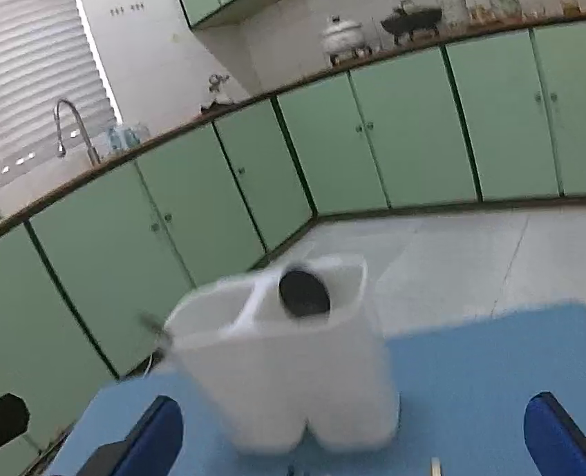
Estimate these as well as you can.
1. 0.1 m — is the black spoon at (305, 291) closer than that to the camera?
no
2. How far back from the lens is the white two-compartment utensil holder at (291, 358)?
0.25 m
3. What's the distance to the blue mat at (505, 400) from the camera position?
0.27 m
